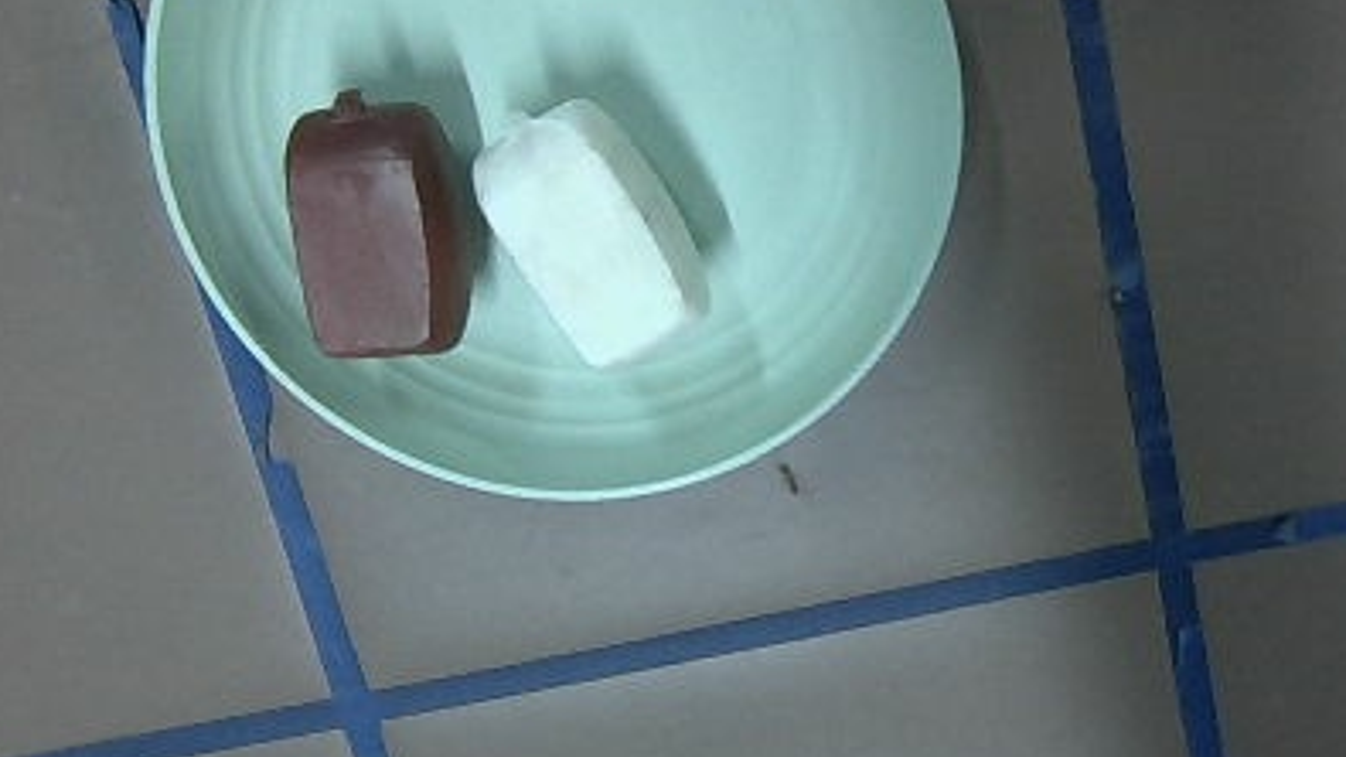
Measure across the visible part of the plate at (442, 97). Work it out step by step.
Real size: about 19.7 cm
Edges: (148, 97), (959, 97)
Size in the image = 959 - 148 = 811 px
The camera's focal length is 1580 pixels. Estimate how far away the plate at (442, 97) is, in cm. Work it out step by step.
Depth = focal length * real size / size in the image = 1580 * 19.7 / 811 = 38.4 cm
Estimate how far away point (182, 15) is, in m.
0.381
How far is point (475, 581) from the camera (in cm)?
44.9
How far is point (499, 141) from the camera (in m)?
0.379
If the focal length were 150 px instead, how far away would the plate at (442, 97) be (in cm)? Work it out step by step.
Depth = focal length * real size / size in the image = 150 * 19.7 / 811 = 3.6 cm
